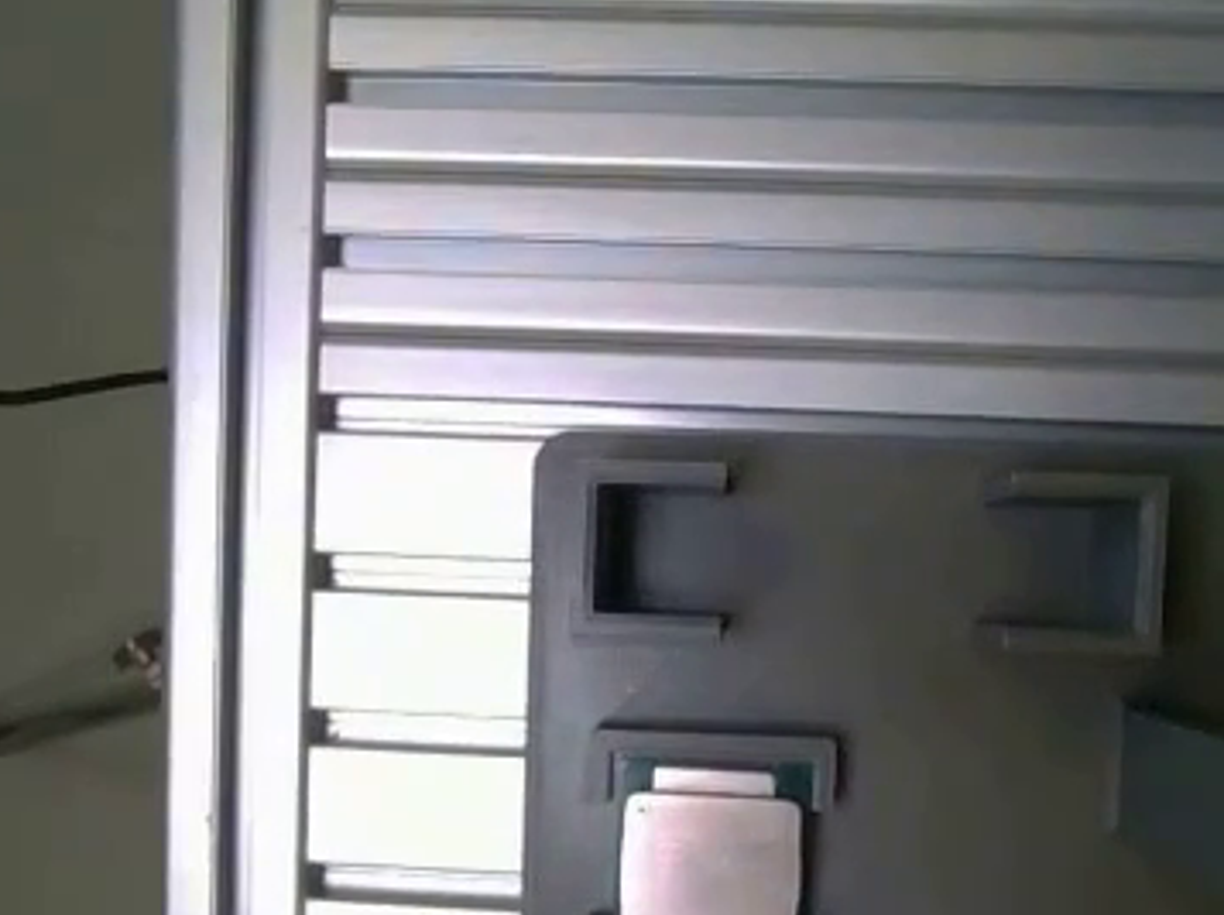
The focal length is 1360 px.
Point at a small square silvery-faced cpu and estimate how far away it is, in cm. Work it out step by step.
Position in the image: (711, 837)
Opposite edges: (623, 869), (802, 876)
Size in pixels = √((802 − 623)² + (876 − 869)²) = 179 px
True size ≈ 4.2 cm
Distance = focal length × true size / size in pixels = 1360 × 4.2 / 179 = 31.9 cm
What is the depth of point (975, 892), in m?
0.331
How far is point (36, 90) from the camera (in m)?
1.176
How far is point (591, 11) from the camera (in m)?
0.328
